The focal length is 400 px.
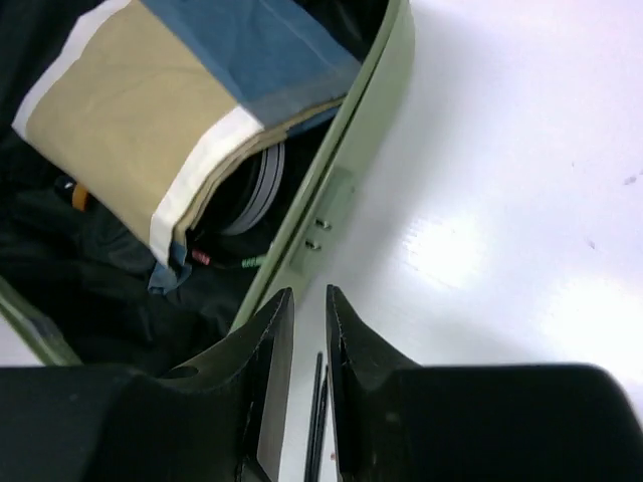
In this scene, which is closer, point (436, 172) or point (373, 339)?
point (373, 339)

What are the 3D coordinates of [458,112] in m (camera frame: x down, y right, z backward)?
(-0.109, 0.112, -0.329)

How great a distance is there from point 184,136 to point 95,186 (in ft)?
0.34

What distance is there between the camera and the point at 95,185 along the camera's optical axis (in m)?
0.34

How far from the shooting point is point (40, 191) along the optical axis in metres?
0.46

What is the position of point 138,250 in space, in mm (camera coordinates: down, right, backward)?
(7, -202, -431)

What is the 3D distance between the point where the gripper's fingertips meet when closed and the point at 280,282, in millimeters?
118

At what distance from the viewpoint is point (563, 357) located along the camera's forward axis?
0.904 ft

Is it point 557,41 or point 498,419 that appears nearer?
point 498,419

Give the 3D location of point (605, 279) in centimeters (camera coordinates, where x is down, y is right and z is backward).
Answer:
(2.5, 19.5, -27.2)

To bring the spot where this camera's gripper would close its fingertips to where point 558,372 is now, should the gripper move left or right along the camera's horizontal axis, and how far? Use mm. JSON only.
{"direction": "right", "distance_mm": 25}

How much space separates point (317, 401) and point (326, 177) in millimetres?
208

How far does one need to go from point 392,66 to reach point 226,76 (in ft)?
0.39

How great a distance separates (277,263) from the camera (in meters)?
0.25

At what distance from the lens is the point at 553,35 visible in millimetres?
306

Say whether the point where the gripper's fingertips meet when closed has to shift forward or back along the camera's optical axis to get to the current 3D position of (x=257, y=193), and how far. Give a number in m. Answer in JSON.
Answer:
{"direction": "forward", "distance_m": 0.152}

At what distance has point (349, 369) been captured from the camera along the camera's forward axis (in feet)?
0.25

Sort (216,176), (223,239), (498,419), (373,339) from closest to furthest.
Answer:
(498,419), (373,339), (216,176), (223,239)

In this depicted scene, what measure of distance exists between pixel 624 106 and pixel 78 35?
452 mm

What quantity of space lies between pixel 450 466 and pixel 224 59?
1.029 feet

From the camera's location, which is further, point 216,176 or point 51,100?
point 51,100

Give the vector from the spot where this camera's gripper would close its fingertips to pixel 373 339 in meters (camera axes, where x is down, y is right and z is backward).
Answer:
(0.003, 0.017, 0.056)

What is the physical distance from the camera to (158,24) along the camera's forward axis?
32.9cm

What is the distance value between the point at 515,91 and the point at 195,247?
0.29 metres

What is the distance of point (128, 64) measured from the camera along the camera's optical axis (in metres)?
0.33

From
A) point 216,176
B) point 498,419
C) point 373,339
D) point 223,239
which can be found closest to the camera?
point 498,419

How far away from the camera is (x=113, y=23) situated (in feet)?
1.13
